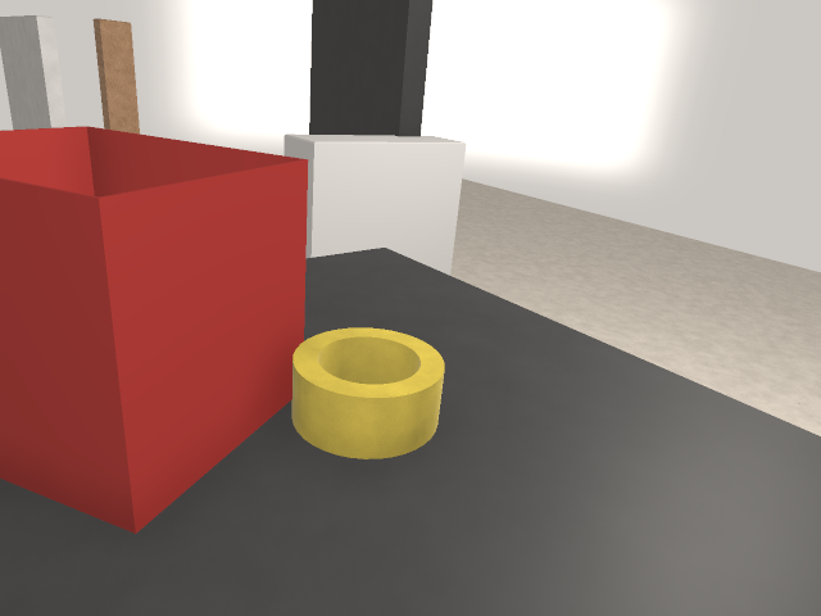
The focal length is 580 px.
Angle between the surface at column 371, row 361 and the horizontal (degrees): 90
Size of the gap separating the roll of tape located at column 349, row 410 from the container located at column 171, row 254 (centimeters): 0.4
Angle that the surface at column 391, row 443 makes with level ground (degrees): 90
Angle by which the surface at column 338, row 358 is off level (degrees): 90
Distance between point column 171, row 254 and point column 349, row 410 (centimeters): 15.1
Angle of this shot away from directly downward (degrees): 68
